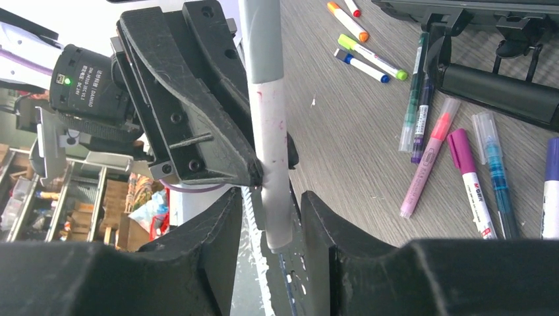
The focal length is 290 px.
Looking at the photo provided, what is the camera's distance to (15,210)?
327.4 cm

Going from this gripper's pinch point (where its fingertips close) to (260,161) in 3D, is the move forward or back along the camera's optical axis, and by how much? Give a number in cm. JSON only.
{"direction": "back", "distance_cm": 3.7}

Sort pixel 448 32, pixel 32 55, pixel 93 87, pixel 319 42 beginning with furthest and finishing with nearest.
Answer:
pixel 319 42
pixel 32 55
pixel 448 32
pixel 93 87

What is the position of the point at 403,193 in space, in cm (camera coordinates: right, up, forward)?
(12.9, -3.3, 28.8)

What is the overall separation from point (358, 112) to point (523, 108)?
177 mm

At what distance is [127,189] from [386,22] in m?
4.140

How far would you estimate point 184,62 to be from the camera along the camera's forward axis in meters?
0.149

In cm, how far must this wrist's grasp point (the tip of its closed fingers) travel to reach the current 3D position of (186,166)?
5.6

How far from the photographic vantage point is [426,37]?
29.4 cm

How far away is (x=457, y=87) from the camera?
0.804 feet

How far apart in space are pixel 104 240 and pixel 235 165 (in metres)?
3.889

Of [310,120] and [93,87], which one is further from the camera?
[310,120]

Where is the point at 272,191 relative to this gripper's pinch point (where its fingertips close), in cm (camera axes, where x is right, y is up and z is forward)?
(0.2, 0.6, -3.3)

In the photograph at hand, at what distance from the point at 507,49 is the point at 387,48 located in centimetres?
15.2

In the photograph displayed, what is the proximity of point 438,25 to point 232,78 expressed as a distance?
20.5cm

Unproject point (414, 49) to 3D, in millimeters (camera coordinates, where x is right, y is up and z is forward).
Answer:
(153, 123, 312)

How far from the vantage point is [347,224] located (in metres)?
0.095

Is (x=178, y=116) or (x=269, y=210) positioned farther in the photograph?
(x=178, y=116)

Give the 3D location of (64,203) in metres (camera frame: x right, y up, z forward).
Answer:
(-2.681, -0.537, 3.580)

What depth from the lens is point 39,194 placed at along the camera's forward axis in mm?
3519

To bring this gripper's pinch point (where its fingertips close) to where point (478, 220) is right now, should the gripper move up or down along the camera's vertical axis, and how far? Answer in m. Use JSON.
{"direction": "down", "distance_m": 0.028}

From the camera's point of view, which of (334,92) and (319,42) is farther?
(319,42)

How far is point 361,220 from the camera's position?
324 millimetres

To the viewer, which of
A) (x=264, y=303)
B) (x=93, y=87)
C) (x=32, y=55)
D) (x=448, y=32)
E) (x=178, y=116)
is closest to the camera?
(x=178, y=116)

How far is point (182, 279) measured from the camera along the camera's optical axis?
0.053m

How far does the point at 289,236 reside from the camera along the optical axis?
0.131 m

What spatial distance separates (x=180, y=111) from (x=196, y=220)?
89mm
